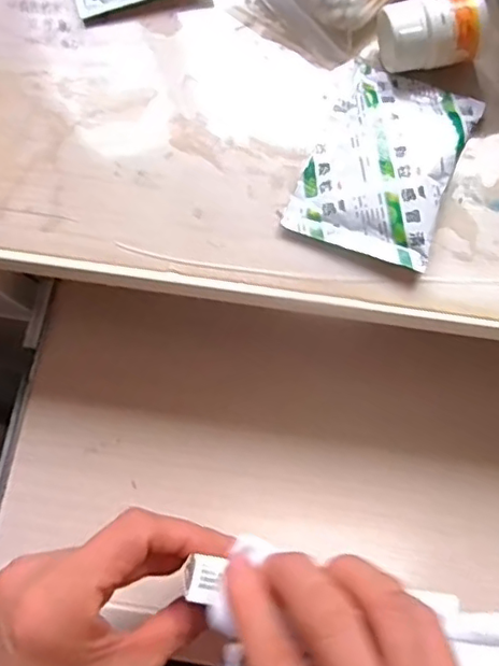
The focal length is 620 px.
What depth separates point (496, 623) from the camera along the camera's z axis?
0.256 metres

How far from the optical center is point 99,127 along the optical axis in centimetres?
31.2

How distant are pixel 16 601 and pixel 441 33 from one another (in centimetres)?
29.4

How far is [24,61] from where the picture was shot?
32.6cm

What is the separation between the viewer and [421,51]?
0.913 ft

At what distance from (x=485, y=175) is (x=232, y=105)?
0.130 m

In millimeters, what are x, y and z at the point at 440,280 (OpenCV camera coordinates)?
(87, -24, 276)

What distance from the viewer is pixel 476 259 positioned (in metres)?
0.277

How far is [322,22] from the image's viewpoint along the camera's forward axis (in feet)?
0.986

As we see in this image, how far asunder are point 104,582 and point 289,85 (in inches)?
9.41

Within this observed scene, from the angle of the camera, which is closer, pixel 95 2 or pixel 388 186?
pixel 388 186

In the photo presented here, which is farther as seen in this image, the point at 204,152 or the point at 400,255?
the point at 204,152

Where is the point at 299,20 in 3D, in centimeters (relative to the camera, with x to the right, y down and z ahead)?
(2.5, -16.0, 30.5)

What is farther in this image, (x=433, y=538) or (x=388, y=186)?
(x=433, y=538)

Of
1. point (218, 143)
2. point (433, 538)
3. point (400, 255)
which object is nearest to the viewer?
point (400, 255)

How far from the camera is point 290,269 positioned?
28.7 cm

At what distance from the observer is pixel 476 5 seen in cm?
27.1

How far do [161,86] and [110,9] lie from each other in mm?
55

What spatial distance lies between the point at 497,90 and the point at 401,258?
0.354 ft

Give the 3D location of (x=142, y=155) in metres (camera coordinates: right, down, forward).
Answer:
(-0.053, -0.088, 0.306)

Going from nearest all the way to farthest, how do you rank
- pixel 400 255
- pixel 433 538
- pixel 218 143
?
pixel 400 255
pixel 218 143
pixel 433 538

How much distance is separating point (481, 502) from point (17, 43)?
357 millimetres

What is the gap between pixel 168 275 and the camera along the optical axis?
0.961ft
